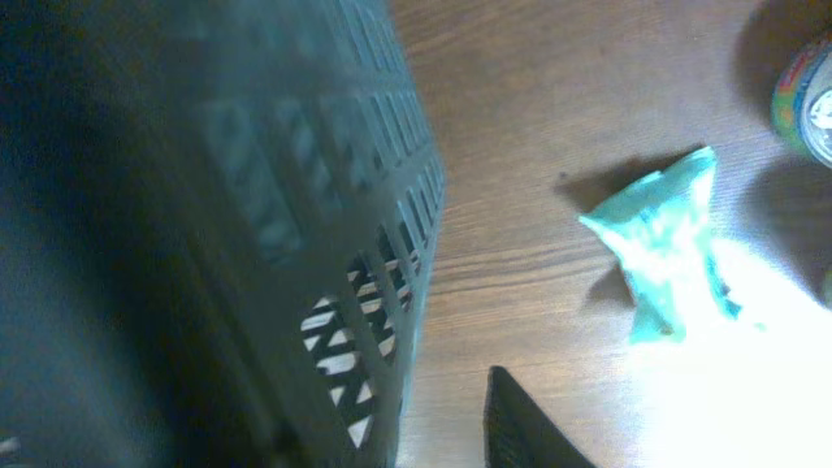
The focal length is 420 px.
Prompt: Along the approach vector, what's the offset from the TCP to the metal can at 801,105?
a. 150 mm
b. 238 mm
c. 377 mm
d. 94 mm
Response: a.

Prompt: What is the projected distance from the fingertips to the mint-green pouch at 651,225 along the approach direction?
a. 1339 mm
b. 313 mm
c. 647 mm
d. 151 mm
Response: d.

Prompt: Which direction and how far sideways to align the fingertips with the mint-green pouch at 651,225?
a. 137 mm left
b. 137 mm right
Response: b.

Prompt: How far above or below the gripper's pointing line is the metal can at 801,105 in the wrist camera image?
a. 41 mm down
b. 41 mm up
Response: b.

